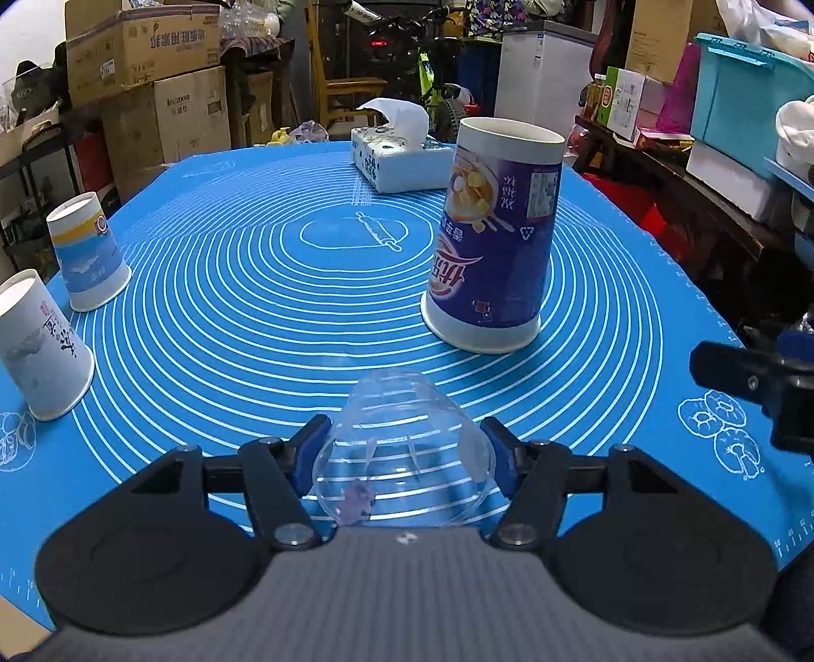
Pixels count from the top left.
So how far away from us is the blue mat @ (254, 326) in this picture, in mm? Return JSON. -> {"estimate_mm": 231}
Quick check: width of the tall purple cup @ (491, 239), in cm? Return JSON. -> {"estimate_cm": 6.1}
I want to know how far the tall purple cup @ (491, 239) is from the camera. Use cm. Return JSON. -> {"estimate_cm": 18.1}
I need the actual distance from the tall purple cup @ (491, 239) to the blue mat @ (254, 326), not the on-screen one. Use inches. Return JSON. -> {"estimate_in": 6.1}
